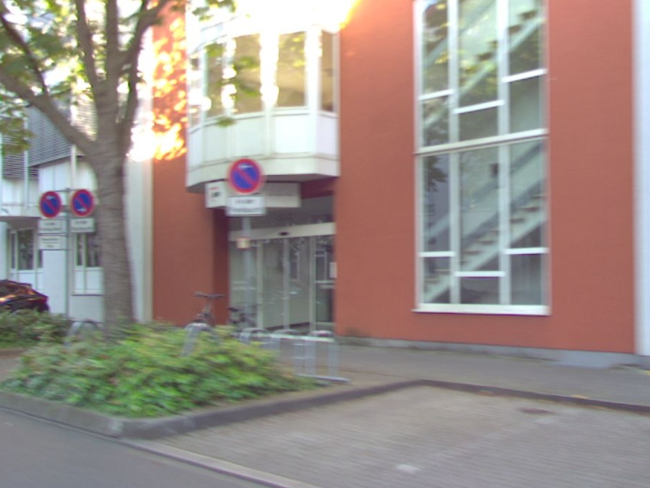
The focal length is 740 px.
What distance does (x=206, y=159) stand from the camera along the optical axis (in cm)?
1591

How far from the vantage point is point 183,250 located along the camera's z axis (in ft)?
62.1

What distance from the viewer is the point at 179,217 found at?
752 inches

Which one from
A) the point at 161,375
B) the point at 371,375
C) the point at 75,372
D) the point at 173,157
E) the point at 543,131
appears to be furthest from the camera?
the point at 173,157

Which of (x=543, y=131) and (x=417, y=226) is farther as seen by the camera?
(x=417, y=226)

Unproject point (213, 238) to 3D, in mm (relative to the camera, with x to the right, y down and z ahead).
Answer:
(-2633, -105, 18052)

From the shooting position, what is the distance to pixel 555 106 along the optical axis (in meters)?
13.5

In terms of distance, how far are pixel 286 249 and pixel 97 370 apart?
8.70 metres

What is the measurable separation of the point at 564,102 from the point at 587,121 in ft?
1.69

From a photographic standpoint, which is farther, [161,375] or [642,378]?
[642,378]

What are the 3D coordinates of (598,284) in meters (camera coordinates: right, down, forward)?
(4.13, 0.59, 10.88)

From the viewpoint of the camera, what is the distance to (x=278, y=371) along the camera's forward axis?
916 centimetres

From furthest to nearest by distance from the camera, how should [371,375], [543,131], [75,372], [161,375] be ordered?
[543,131] > [371,375] > [75,372] > [161,375]

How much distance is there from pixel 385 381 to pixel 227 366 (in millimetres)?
2487

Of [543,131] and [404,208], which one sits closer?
[543,131]

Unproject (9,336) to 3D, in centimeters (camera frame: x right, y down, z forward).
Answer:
(-634, 182, 1564)

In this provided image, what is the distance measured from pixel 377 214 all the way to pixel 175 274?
6954mm

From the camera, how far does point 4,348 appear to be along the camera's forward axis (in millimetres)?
15383

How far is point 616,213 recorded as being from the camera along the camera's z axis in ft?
35.1

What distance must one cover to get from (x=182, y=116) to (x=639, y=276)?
12.4 meters

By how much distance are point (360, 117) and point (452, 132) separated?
182 centimetres

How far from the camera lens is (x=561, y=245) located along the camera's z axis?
1136 cm

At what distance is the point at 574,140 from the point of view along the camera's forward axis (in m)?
11.3
